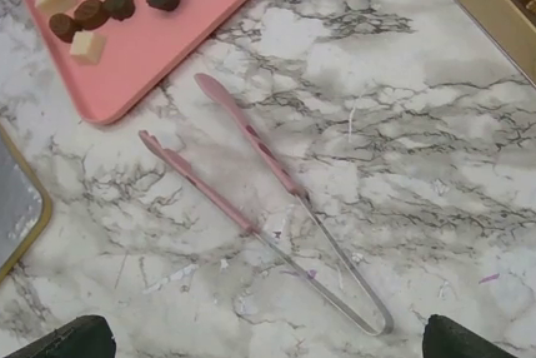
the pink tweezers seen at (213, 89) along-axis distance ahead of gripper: 268mm.
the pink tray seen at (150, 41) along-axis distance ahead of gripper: 372mm.
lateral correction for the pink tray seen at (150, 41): Left.
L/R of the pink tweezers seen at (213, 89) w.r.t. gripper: Left.
